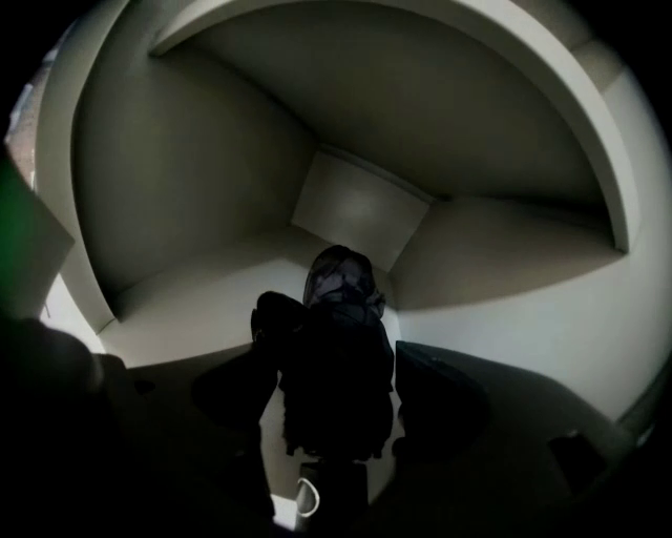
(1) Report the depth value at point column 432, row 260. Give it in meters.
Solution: 0.224
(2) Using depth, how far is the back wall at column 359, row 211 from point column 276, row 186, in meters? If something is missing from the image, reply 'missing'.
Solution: 0.187
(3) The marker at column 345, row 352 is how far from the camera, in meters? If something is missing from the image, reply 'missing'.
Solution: missing
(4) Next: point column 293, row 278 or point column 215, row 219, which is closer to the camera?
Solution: point column 215, row 219
